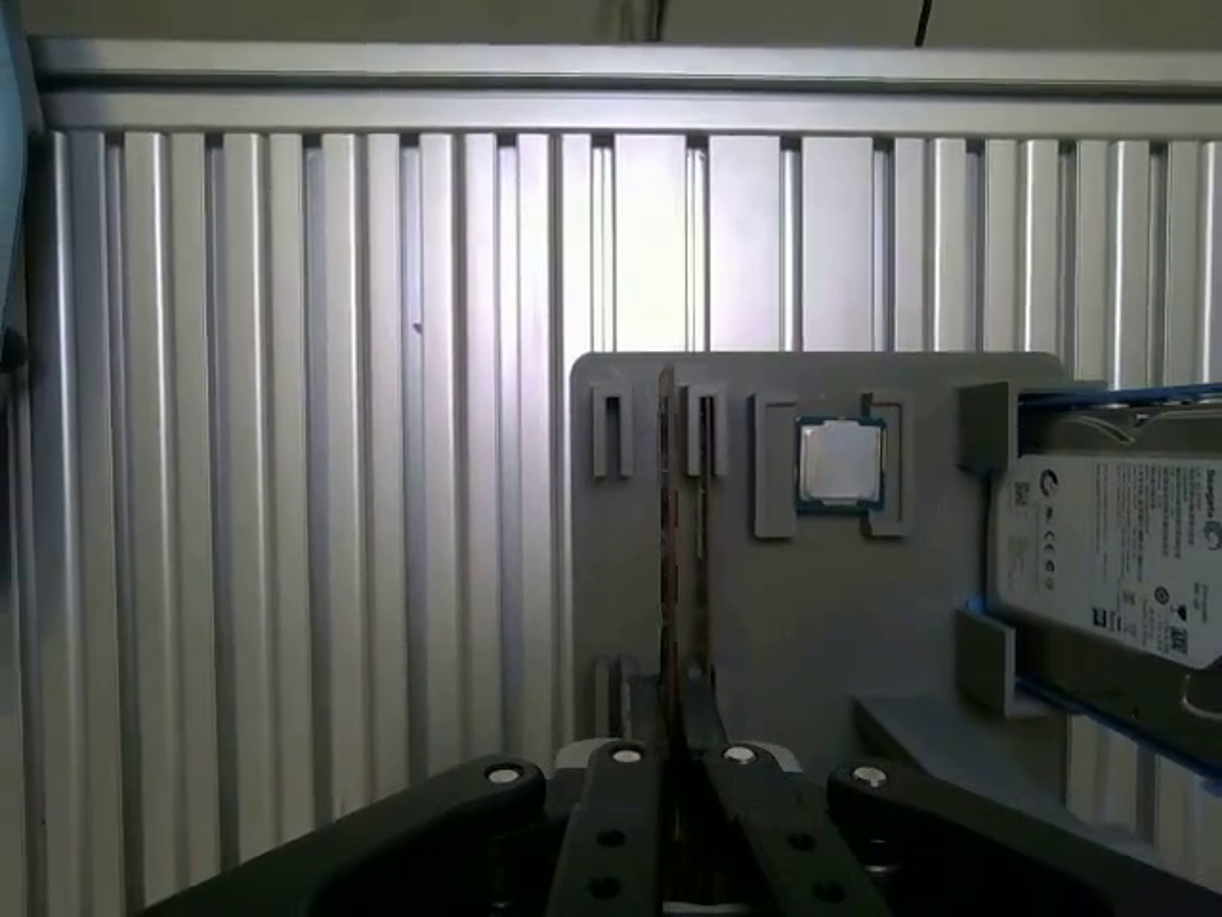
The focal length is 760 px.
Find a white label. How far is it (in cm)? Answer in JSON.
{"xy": [1110, 543], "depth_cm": 23.9}
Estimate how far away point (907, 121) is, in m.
0.313
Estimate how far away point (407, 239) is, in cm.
31.0
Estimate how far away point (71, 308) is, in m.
0.305
